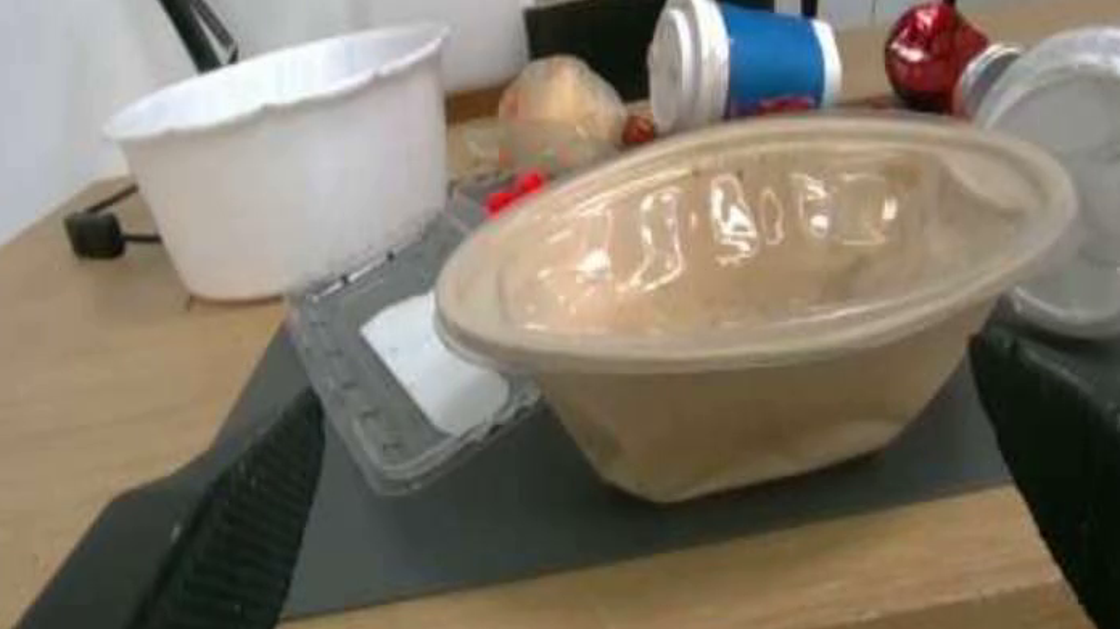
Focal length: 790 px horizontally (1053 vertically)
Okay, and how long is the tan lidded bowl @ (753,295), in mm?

Around 177 millimetres long.

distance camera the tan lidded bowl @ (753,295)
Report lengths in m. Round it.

Somewhere near 0.33 metres.

